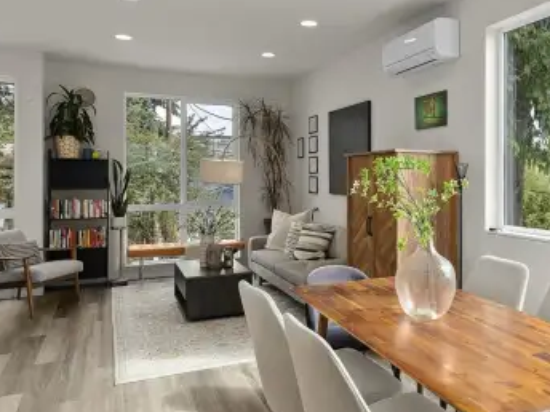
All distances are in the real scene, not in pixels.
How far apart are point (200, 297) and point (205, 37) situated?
2.49m

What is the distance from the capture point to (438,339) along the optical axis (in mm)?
1831

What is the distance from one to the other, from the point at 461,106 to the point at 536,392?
2807 millimetres

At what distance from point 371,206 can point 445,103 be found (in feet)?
3.36

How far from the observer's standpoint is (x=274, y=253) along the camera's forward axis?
577 centimetres

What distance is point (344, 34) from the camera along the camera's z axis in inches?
188

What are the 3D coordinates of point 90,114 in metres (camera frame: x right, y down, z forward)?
(-2.17, -1.12, 6.48)

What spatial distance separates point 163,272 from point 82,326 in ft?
6.97

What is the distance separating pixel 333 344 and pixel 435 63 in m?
2.37

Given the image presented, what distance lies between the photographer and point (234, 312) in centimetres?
482

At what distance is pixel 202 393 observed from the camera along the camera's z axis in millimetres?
3227

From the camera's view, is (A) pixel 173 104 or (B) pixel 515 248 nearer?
(B) pixel 515 248

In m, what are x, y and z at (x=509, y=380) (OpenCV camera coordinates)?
(0.69, 0.51, 1.43)

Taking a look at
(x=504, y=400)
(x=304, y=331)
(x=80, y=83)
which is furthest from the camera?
(x=80, y=83)

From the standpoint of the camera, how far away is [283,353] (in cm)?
200

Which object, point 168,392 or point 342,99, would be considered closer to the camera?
point 168,392

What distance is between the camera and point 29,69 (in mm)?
5862

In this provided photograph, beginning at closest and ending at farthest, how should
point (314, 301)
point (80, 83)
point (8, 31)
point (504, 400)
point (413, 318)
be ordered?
1. point (504, 400)
2. point (413, 318)
3. point (314, 301)
4. point (8, 31)
5. point (80, 83)

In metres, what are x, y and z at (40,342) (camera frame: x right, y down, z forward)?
(-1.78, 1.05, 4.31)

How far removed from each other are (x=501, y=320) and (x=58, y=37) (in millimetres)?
4887

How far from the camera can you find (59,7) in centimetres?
432

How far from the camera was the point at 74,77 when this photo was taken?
20.9ft

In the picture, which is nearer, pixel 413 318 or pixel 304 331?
pixel 304 331
